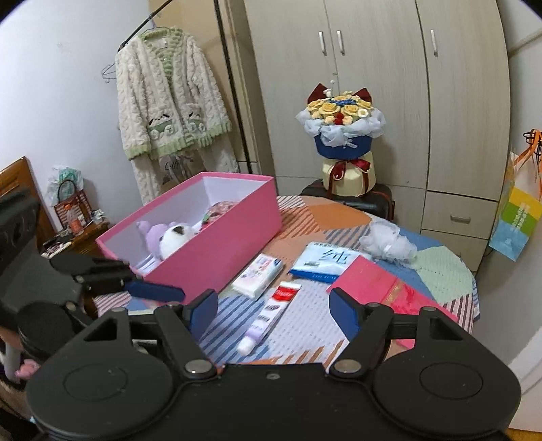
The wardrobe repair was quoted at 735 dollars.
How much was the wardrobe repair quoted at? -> The wardrobe repair was quoted at 735 dollars.
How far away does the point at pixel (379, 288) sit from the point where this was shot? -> 0.309 metres
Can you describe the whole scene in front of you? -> I see a room with a colourful patchwork surface in front of me, holding an open pink box with soft-looking items inside and several smaller things beside it. Behind it are a tall white wardrobe, a light patterned garment hanging up, and a bouquet-like arrangement. My black gripper shows at the bottom of the view.
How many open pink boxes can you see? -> I can see one open pink box.
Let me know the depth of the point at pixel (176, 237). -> 0.408 metres
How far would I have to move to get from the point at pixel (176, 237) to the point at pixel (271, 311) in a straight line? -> 0.204 metres
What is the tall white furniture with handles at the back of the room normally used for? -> Storing clothes and belongings.
